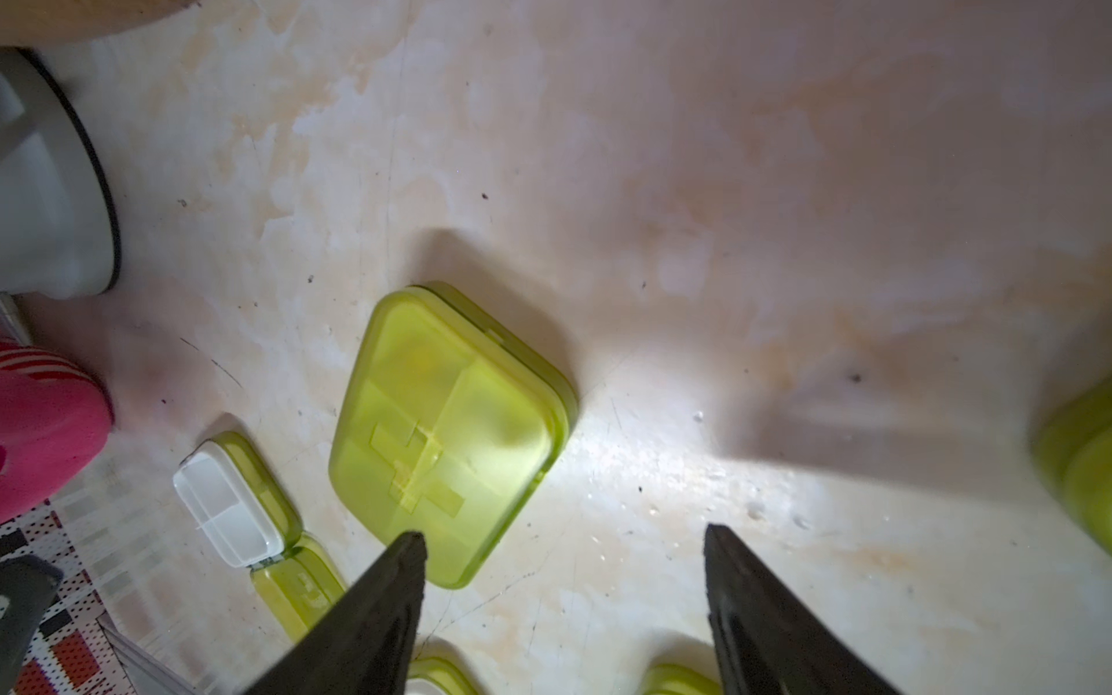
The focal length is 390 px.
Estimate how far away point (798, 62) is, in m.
0.08
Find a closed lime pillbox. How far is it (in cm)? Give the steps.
Position in the image: (445, 427)
Edges: (352, 372), (530, 497)
Span in the image = √((530 - 352)² + (497 - 372)²) = 218 px
Actual span ≈ 6.9 cm
Distance = focal length · actual span / span in the image = 390 · 6.9 / 218 = 12.3 cm
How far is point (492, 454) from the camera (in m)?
0.12
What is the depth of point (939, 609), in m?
0.10
